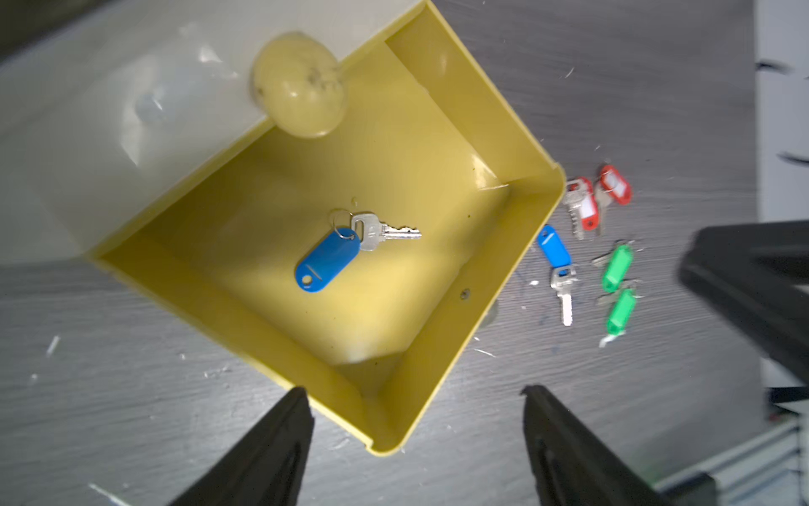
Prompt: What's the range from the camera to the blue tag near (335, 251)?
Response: 19.0 centimeters, roughly.

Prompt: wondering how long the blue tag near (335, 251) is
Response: I'd say 4.9 centimeters.

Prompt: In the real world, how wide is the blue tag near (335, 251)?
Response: Close to 2.2 centimeters.

